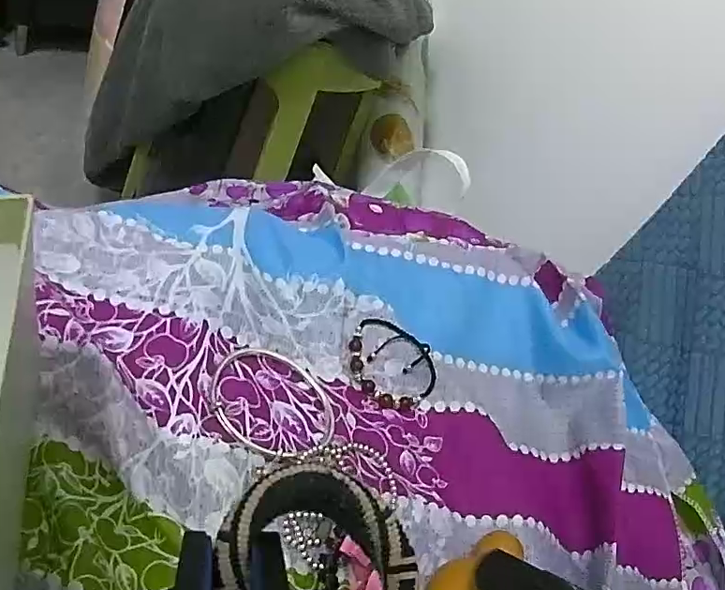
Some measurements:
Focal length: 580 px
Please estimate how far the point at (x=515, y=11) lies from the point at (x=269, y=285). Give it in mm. approximately 607 mm
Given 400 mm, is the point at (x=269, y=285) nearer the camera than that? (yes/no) yes
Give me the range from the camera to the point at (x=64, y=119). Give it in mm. approximately 1095 mm
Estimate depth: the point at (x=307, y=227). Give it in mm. approximately 382 mm
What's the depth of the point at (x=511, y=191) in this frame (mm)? approximately 721 mm
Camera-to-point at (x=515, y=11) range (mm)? approximately 710 mm
